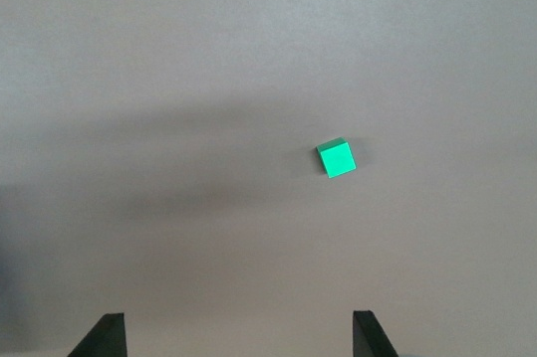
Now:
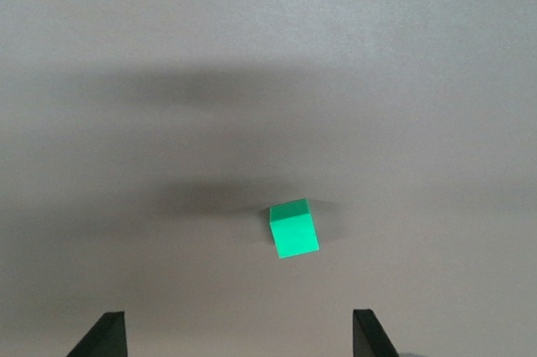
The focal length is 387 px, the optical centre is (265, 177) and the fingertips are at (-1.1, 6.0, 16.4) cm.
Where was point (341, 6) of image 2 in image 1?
out of view
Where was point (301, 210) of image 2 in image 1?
[340, 142]
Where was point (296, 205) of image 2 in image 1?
[335, 141]
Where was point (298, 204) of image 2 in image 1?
[337, 140]
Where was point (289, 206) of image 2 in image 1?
[330, 142]
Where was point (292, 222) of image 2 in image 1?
[333, 150]
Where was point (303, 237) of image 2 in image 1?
[344, 160]
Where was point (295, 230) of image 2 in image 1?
[338, 155]
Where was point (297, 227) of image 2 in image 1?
[339, 154]
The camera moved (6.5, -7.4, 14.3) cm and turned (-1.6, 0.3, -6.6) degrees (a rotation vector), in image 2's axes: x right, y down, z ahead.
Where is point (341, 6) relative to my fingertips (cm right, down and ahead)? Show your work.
In image 1: out of view, so can't triangulate
Depth ≈ 30.2 cm
Right of the camera ≈ 6.0 cm
Down from the camera ≈ -13.5 cm
From the fingertips = (right, down, depth) − fingertips = (6.0, -13.5, 30.2) − (-1.1, 6.0, 16.4) = (7.1, -19.5, 13.8) cm
If I closed now, would that point be between the fingertips? no
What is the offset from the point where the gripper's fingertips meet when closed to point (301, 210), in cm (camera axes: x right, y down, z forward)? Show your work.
In image 1: (340, 142)
Lens distortion: small
Corrected for the turn = (340, 142) rotated by (1.6, -0.3, 6.6) degrees = (342, 140)
Shift in y = 140 − 210 = -70 px
Pixels from centre = 140 − 177 = -37 px
Depth = (focal length × move down − pixels from centre × move ahead) / shift = (387 × (-7.4) − (-37) × 14.3) / (-70) = (-2863.8 − (-529.1)) / (-70) = -2334.7 / (-70) = 33.4 cm
Right of the camera = (x − centre x) × depth / focal length = (301 − 265) × 33.4 / 387 = 3.1 cm
Down from the camera = (y − centre y) × depth / focal length = (210 − 177) × 33.4 / 387 = 2.8 cm
From the fingertips = (right, down, depth) − fingertips = (3.1, 2.8, 33.4) − (-1.1, 6.0, 16.4) = (4.2, -3.2, 17.0) cm
If I closed now, would that point be between the fingertips? no
